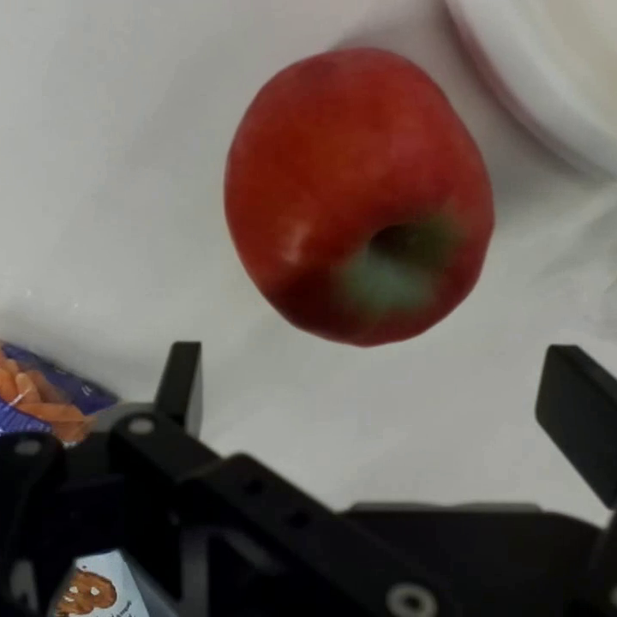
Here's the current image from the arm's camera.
Q1. check: width of the red apple seen at [360, 215] < 15 centimetres? Reply YES or NO.
A1. YES

Q2. Give me the depth of the red apple seen at [360, 215]. Give it in cm. No need to be exact. Don't use digits.
A2. Thirteen centimetres

